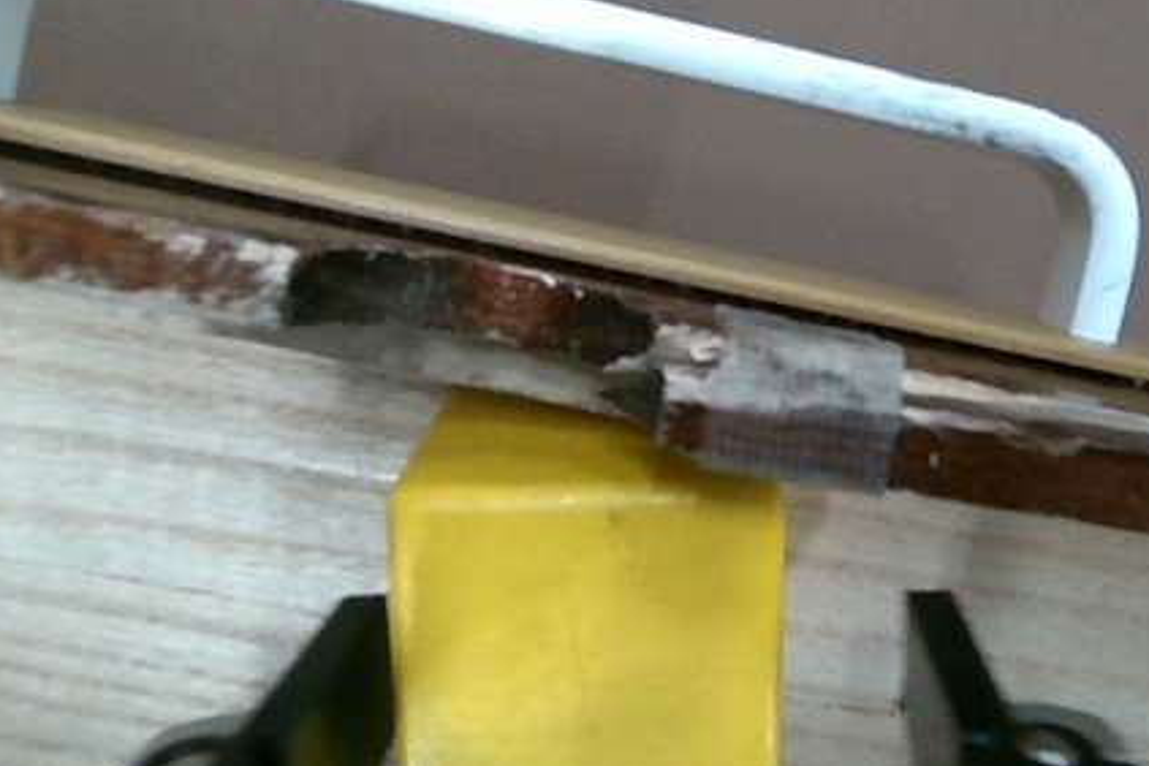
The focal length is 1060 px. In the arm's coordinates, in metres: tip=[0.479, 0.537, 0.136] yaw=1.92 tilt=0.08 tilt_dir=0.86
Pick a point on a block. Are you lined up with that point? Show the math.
Block: pixel (593, 650)
Spot straight below the gripper: (649, 625)
Gap right in the image ~ -0.006 m
Gap up in the image ~ 0.017 m (measured in the arm's xy plane; from this camera angle, the point appears below the landing spot)
Image right, in the arm's axes = (cos(yaw), sin(yaw)) = (cos(1.92), sin(1.92)) = (-0.342, 0.940)
Image up, in the arm's axes = (-sin(yaw), cos(yaw)) = (-0.940, -0.342)
Move = gap right * image right + gap up * image up = -0.006 * (-0.342, 0.940) + 0.017 * (-0.940, -0.342) = (-0.014, -0.011) m
New position = tip + move = (0.479, 0.537) + (-0.014, -0.011) = (0.465, 0.526) m
Distance to move = sqrt((-0.014)**2 + (-0.011)**2) = 0.018 m
Lined up (within 0.02 m)? 0.018 < 0.02, so yes
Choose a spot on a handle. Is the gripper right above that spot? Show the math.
Handle: pixel (550, 6)
Spot straight below the gripper: (649, 625)
Gap right in the image ~ -0.010 m
Gap up in the image ~ 0.094 m
Image right, in the arm's axes = (cos(yaw), sin(yaw)) = (cos(1.92), sin(1.92)) = (-0.342, 0.940)
Image up, in the arm's axes = (-sin(yaw), cos(yaw)) = (-0.940, -0.342)
Move = gap right * image right + gap up * image up = -0.010 * (-0.342, 0.940) + 0.094 * (-0.940, -0.342) = (-0.085, -0.042) m
New position = tip + move = (0.479, 0.537) + (-0.085, -0.042) = (0.394, 0.495) m
Distance to move = sqrt((-0.085)**2 + (-0.042)**2) = 0.095 m
Lined up (within 0.02 m)? 0.095 >= 0.02, so no
